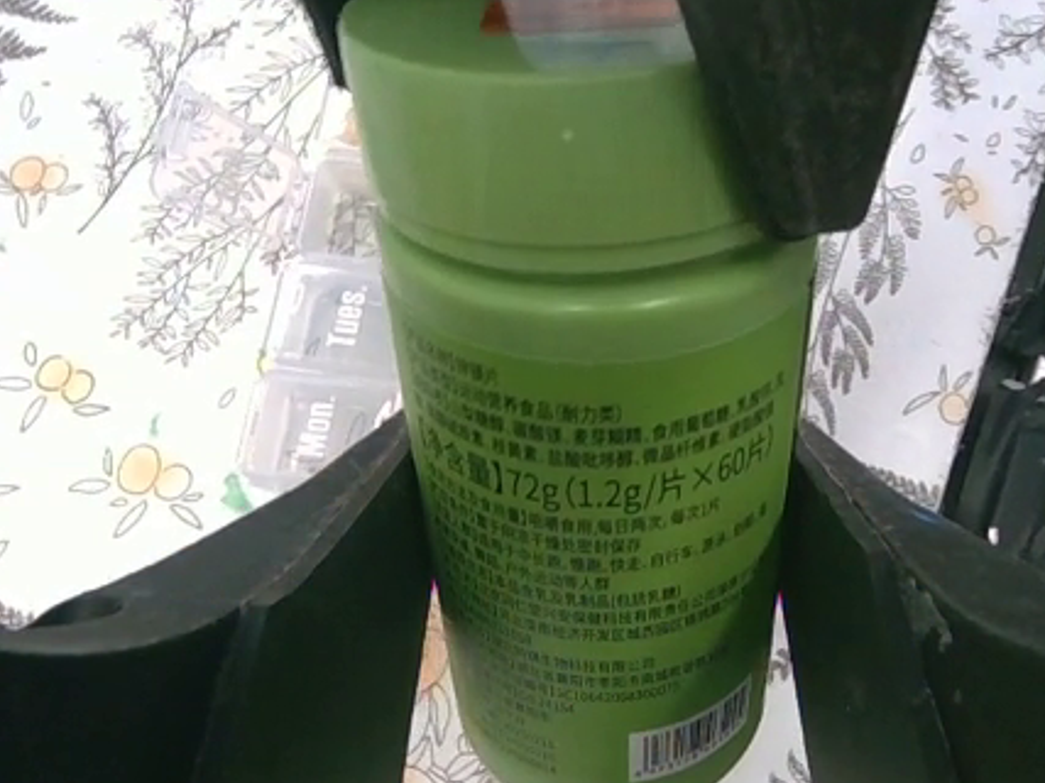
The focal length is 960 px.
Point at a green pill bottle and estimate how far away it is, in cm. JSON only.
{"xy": [600, 321], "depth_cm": 8.6}
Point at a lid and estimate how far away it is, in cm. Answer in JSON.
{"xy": [524, 84], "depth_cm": 7.5}
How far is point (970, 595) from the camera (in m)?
0.078
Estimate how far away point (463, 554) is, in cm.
11.1
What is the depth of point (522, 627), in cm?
11.2
